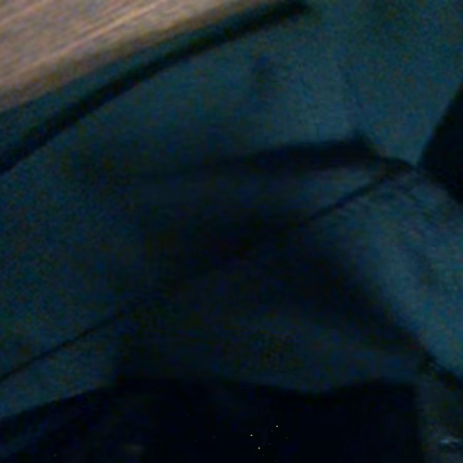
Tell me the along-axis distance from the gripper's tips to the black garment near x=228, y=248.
1.0 cm.
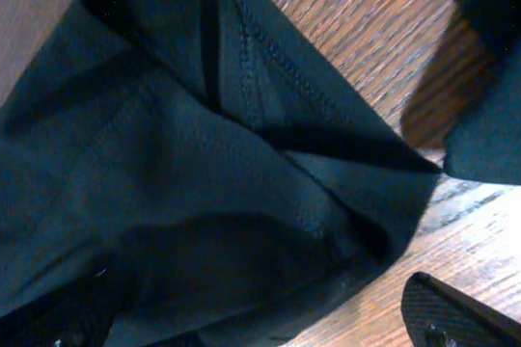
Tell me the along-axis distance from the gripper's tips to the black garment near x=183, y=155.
3.3 cm.
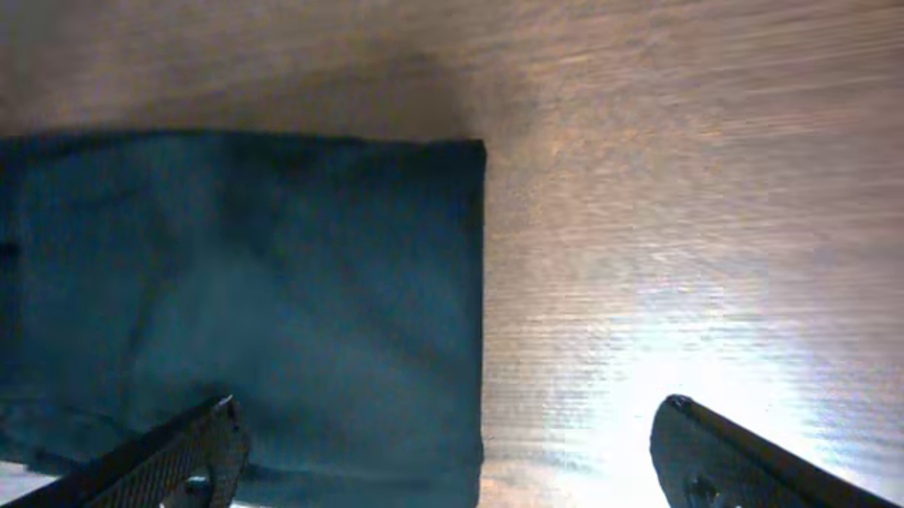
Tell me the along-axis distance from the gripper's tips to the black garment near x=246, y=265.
10.6 cm.
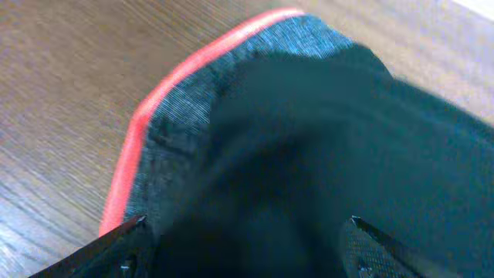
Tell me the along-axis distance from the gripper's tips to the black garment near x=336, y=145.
8.4 cm.
